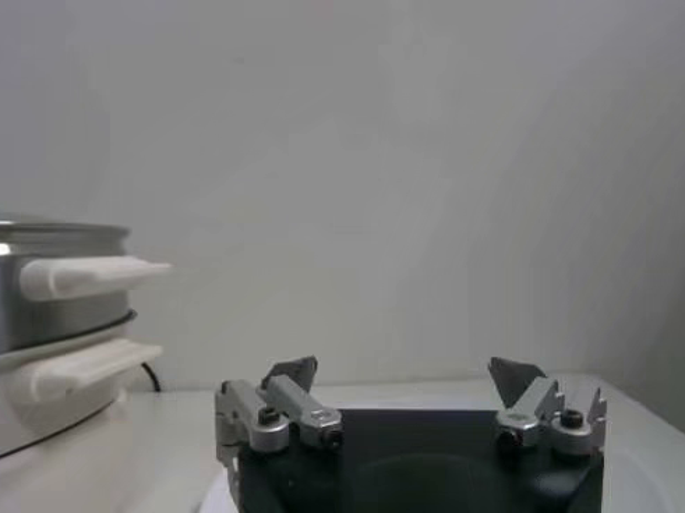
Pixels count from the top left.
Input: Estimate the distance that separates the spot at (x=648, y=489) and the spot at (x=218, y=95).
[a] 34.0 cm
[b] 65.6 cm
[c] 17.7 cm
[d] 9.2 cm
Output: b
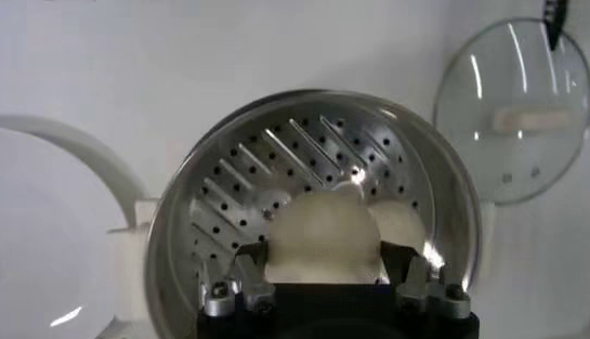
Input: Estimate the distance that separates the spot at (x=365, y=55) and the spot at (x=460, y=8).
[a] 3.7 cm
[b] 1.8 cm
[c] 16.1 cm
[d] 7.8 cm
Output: c
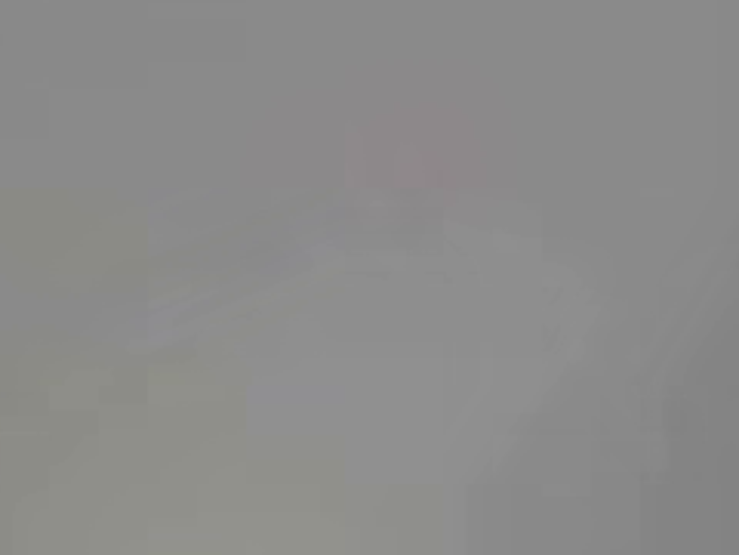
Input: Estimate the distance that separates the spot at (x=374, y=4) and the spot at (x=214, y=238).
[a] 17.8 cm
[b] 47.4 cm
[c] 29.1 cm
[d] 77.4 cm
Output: a
